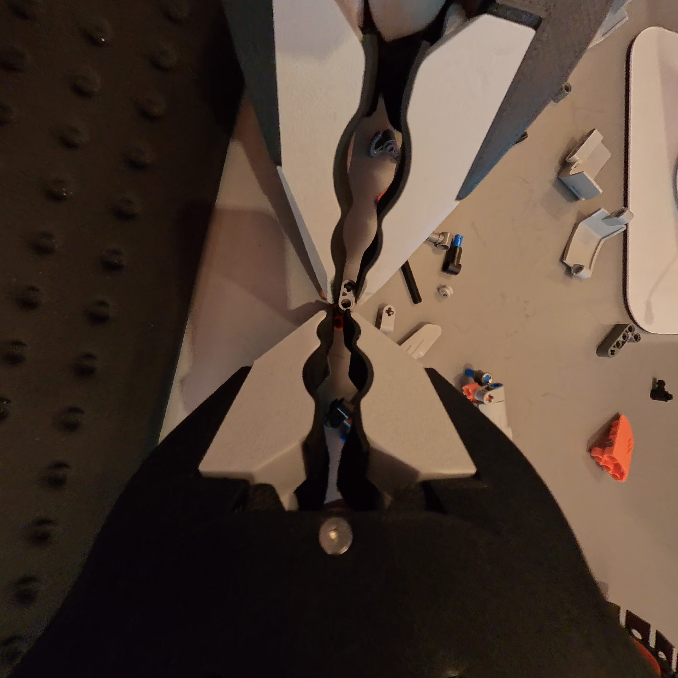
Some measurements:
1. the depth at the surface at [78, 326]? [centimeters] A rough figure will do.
11 cm
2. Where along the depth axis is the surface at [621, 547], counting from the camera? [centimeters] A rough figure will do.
21 cm
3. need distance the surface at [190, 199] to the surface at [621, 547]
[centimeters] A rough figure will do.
35 cm
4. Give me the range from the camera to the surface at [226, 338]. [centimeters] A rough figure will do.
15 cm
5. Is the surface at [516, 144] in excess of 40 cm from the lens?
No
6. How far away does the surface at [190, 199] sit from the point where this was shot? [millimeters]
128 mm
